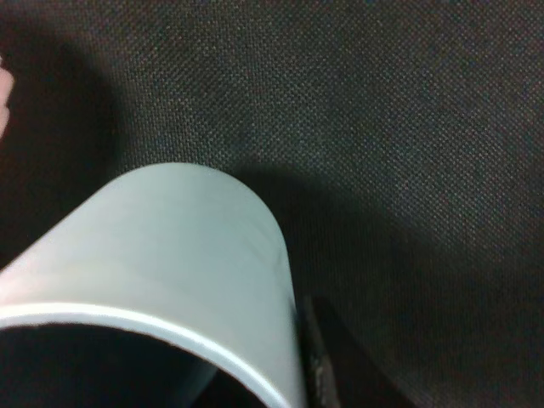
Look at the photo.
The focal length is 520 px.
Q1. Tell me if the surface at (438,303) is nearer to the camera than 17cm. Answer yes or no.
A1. No

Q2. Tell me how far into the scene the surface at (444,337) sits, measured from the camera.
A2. 22.3cm

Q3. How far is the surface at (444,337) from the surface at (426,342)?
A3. 0.8cm

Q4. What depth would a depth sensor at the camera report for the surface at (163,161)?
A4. 20.4cm

